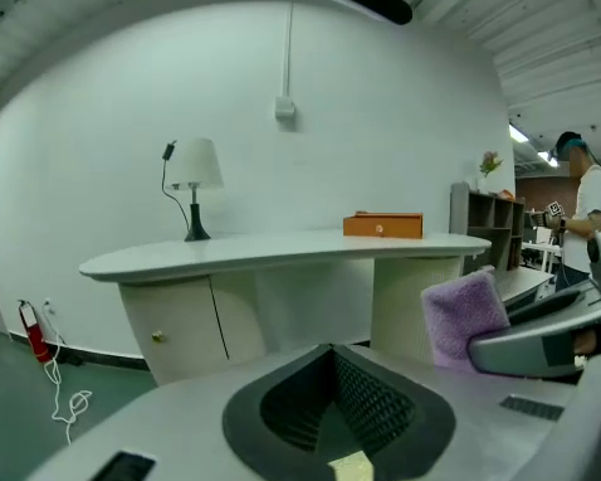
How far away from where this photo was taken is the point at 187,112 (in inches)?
30.78

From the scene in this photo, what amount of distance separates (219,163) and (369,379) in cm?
95.1

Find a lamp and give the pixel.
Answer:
(192, 170)

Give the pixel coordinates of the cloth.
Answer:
[460, 315]

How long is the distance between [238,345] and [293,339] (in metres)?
0.57

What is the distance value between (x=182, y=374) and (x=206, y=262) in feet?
1.04

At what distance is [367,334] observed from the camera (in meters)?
0.99

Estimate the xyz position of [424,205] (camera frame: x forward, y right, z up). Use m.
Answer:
(0.942, 0.699, 0.210)

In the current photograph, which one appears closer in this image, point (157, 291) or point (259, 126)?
point (157, 291)

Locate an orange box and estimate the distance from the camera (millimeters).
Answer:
(380,226), 519 millimeters

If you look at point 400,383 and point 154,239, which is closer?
point 400,383

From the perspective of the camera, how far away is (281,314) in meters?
0.92

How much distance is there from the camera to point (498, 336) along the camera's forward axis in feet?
0.25

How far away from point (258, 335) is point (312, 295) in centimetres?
42.7

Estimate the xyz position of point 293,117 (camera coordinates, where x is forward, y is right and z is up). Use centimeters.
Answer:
(83.7, -4.6, 58.5)

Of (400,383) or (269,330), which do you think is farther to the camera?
(269,330)

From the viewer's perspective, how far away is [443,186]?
0.94 metres

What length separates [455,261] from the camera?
1.334ft

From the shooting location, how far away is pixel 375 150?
88.6cm

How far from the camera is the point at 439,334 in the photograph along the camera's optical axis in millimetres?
110
